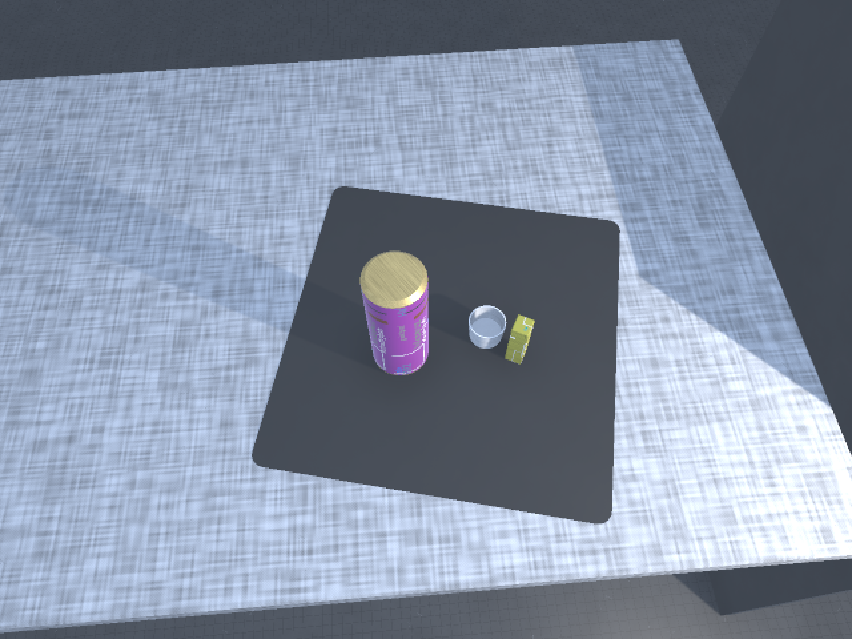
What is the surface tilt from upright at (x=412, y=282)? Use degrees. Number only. 89
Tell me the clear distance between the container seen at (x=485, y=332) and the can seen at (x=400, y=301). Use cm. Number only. 4.0
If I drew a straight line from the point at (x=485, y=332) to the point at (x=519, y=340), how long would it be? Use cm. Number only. 5.7
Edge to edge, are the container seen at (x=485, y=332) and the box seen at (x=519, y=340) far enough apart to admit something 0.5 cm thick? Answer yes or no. Yes.
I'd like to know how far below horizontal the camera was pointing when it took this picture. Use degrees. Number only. 61
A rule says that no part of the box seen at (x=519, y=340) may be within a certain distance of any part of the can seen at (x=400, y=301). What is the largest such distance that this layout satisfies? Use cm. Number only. 7.3
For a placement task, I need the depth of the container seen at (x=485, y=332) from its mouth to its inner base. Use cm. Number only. 2.0
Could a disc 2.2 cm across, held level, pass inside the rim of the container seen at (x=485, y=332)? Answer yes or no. Yes.
